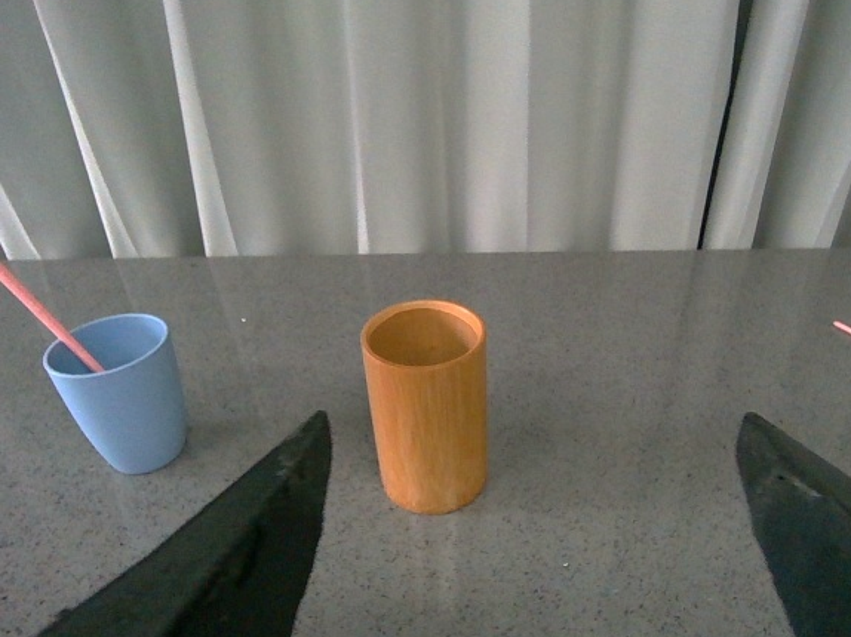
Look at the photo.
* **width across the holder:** 0.076 m
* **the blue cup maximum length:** 0.119 m
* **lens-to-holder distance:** 0.359 m
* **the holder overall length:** 0.147 m
